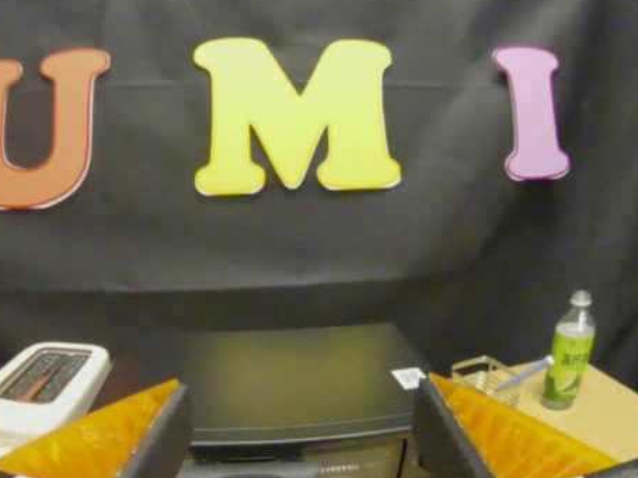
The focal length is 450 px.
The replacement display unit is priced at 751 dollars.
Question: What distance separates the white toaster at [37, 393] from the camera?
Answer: 37.9 centimetres.

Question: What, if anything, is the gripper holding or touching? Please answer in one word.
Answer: Nothing

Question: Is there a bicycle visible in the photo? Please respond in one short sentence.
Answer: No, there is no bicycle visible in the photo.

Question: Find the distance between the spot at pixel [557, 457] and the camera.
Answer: 8.7 centimetres.

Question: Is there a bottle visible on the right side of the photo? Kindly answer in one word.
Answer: Yes

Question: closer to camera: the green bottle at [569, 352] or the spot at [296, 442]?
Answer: The spot at [296, 442].

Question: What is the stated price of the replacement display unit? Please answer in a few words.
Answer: 751 dollars

